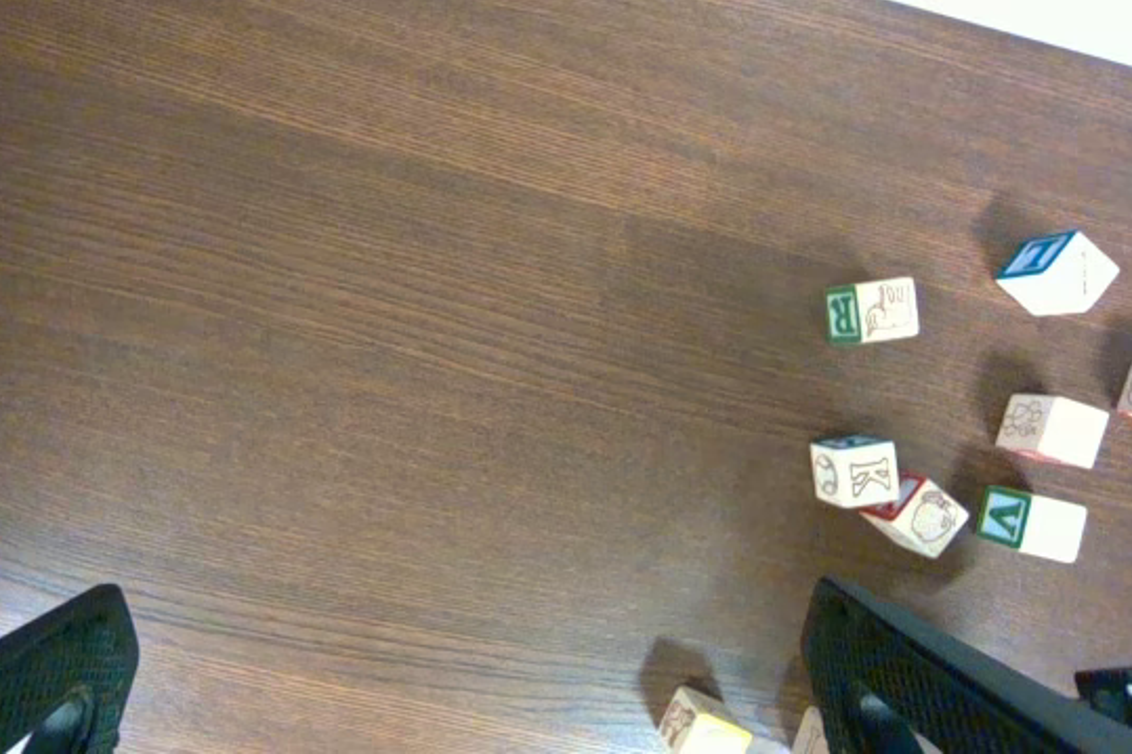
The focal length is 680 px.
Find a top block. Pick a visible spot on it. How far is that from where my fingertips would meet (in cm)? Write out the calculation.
Where the fingertips would meet: at (467, 619), depth ≈ 9.5 cm
Top block: at (1057, 274), depth ≈ 34.6 cm
Forward = object depth - fingertip depth = 34.6 - 9.5 = 25.1 cm
Right of the fingertips ≈ 30.0 cm
Down from the fingertips ≈ -8.7 cm
Distance = sqrt(forward^2 + right^2 + down^2) = sqrt(25.1^2 + 30.0^2 + (-8.7)^2) = 40.1 cm
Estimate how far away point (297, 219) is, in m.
0.355
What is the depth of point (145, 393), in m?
0.351
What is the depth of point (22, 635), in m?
0.076
